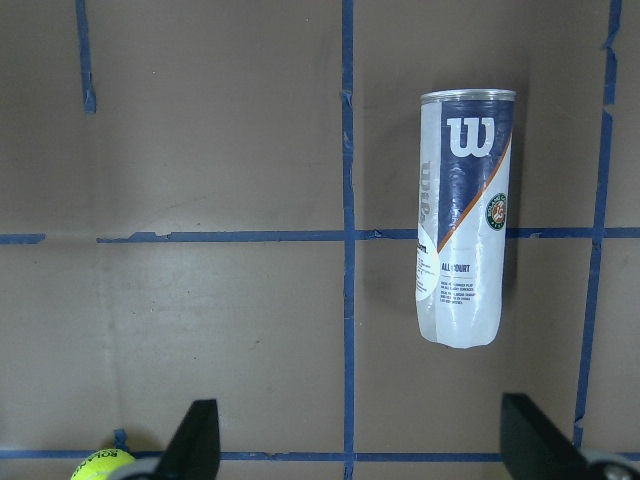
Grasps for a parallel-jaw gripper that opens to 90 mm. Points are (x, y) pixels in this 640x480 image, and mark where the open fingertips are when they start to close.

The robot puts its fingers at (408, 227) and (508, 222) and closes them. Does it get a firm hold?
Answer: Yes

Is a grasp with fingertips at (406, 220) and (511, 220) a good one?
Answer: Yes

